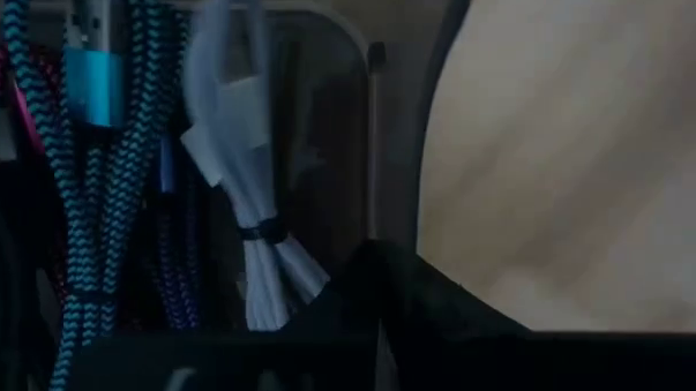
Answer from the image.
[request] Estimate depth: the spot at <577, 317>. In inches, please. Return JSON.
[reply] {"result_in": 5.1}
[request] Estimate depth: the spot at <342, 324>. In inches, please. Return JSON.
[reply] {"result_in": 2.4}
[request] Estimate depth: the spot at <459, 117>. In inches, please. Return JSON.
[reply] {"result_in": 4.5}
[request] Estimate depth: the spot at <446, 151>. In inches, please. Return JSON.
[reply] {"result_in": 4.6}
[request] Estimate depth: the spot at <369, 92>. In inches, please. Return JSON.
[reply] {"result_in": 4.5}
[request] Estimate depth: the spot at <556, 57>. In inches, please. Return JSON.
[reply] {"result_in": 4.4}
